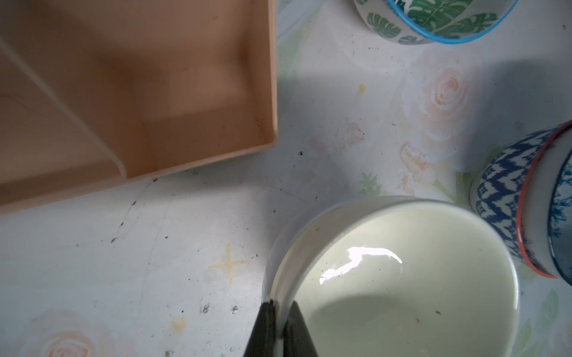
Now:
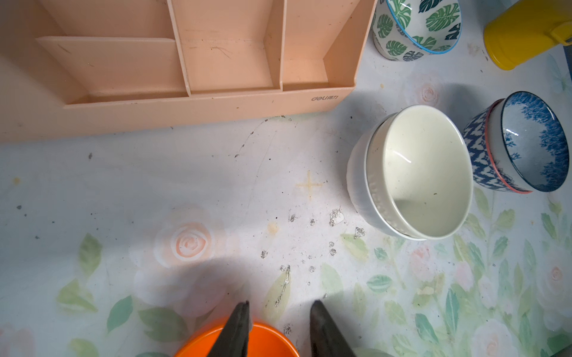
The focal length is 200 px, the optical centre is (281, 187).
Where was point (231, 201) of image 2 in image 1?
[114, 300]
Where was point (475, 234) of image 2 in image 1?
hidden
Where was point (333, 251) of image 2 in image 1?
hidden
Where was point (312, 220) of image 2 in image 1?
[234, 308]
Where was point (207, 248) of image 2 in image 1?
[91, 356]
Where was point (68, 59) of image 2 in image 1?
out of view
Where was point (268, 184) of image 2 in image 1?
[166, 271]
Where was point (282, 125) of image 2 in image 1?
[182, 183]
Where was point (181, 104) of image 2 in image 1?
out of view
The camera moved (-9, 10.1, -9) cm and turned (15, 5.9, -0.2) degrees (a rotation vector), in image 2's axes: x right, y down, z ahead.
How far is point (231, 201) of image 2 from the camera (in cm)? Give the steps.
Match in image 1: (114, 300)
Lens distortion: small, but non-square pixels can throw off triangulation
Depth ≈ 20.3 cm
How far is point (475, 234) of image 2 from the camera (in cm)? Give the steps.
Match in image 1: hidden, so can't triangulate
Depth ≈ 29.8 cm
